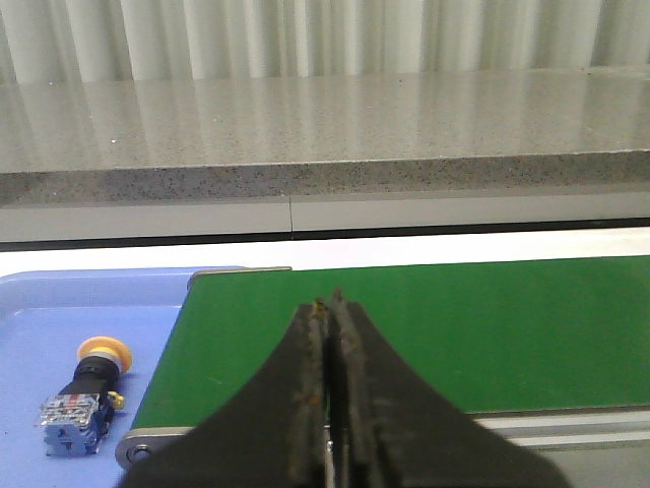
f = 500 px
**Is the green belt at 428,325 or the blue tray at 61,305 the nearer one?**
That's the green belt.

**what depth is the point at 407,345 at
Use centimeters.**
The camera is 30.2cm from the point at 407,345.

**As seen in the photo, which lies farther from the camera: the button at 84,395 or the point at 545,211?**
The point at 545,211 sits farther back.

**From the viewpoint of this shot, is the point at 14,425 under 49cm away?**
Yes

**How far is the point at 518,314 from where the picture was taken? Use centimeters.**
It's 32.5cm away.

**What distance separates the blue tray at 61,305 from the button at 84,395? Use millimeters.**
Best guess: 167mm.

